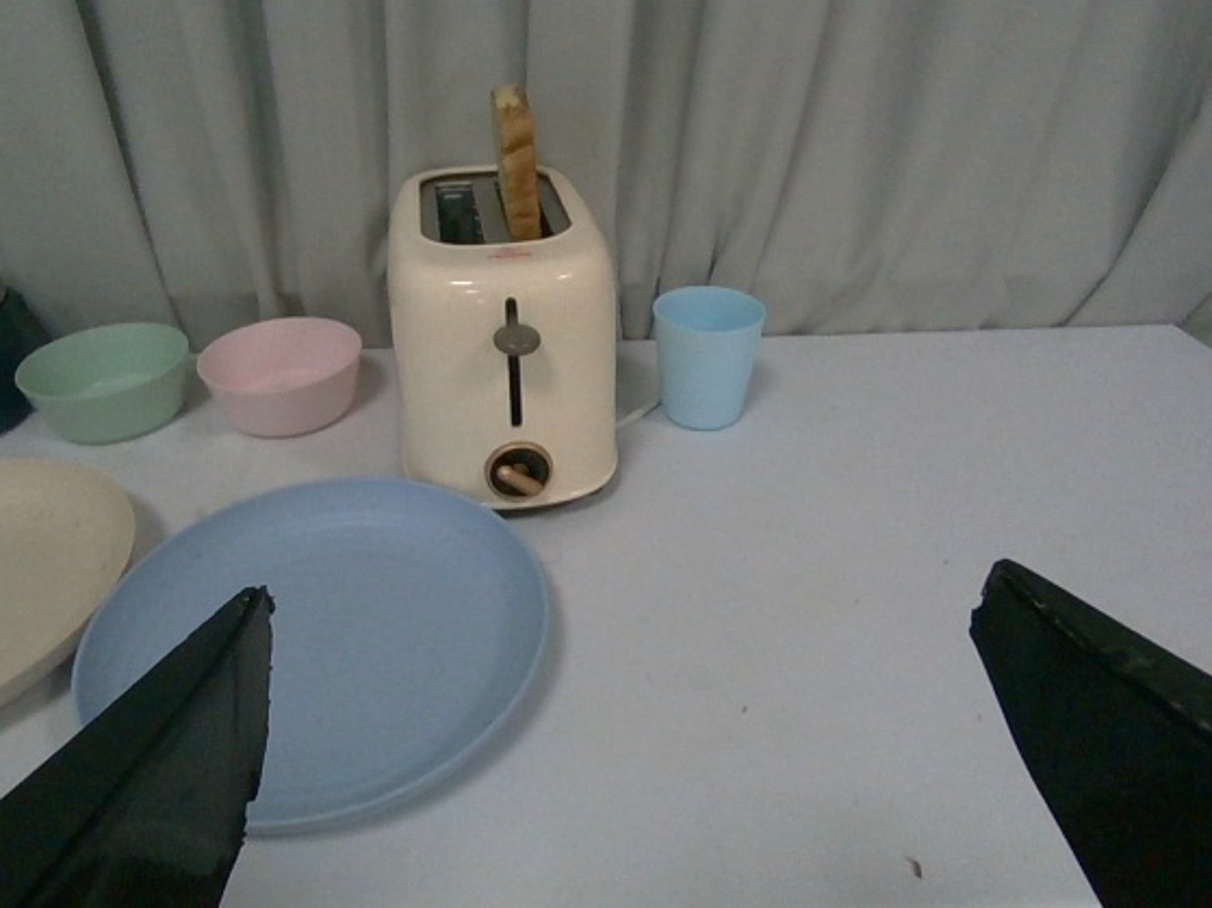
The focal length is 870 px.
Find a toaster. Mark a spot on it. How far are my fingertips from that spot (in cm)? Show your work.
Where the fingertips would meet: at (587, 592), depth: about 10.0 cm
Toaster: at (501, 378), depth: about 47.5 cm
Ahead = object depth - fingertip depth = 47.5 - 10.0 = 37.5 cm
Right of the fingertips: about -1.8 cm
Down from the fingertips: about -3.4 cm
Distance = sqrt(ahead^2 + right^2 + down^2) = sqrt(37.5^2 + (-1.8)^2 + (-3.4)^2) = 37.7 cm
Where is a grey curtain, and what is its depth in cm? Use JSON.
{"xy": [868, 87], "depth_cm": 60.7}
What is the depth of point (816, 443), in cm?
59.9
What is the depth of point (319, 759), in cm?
38.2
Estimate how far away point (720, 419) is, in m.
0.61
